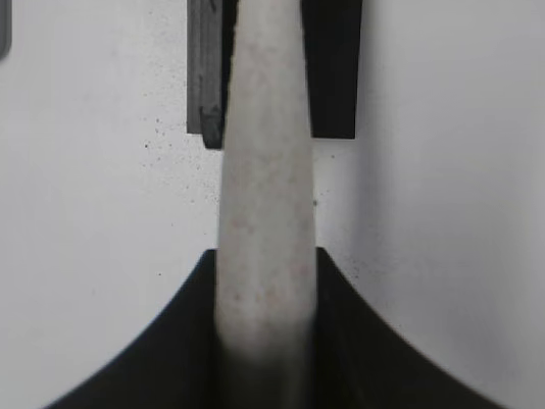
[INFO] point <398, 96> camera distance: 0.228 m
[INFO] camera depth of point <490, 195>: 0.233 m
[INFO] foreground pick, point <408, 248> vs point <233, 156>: point <233, 156>
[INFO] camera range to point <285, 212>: 0.083 m
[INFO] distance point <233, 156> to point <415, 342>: 0.196 m
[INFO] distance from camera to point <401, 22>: 0.222 m
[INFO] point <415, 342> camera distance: 0.248 m
